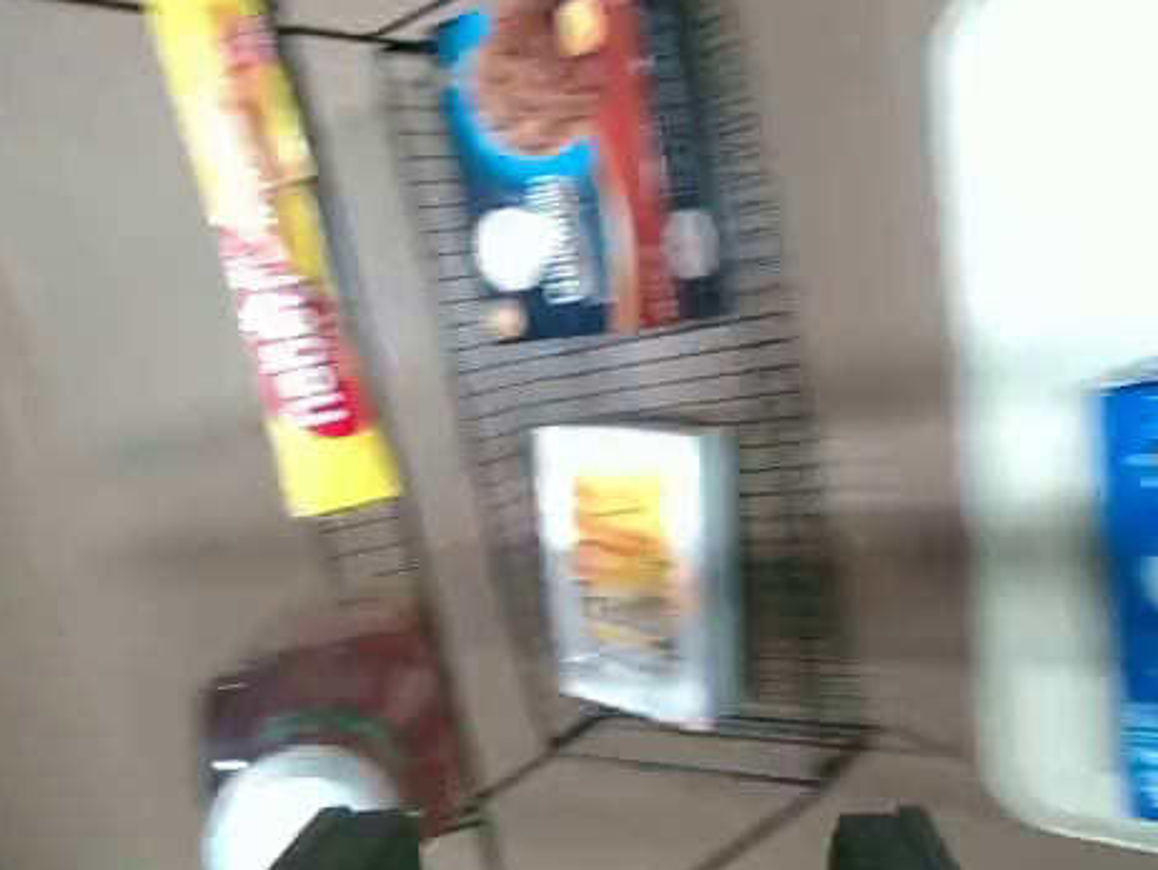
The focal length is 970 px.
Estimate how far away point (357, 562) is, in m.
0.739
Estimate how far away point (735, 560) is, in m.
0.512
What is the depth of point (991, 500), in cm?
44.0
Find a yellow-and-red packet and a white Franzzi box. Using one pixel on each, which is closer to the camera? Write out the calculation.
Yellow-and-red packet: at (231, 89), depth ≈ 31.8 cm
White Franzzi box: at (632, 497), depth ≈ 49.9 cm
Depths: 31.8 < 49.9
Closer to the camera: yellow-and-red packet
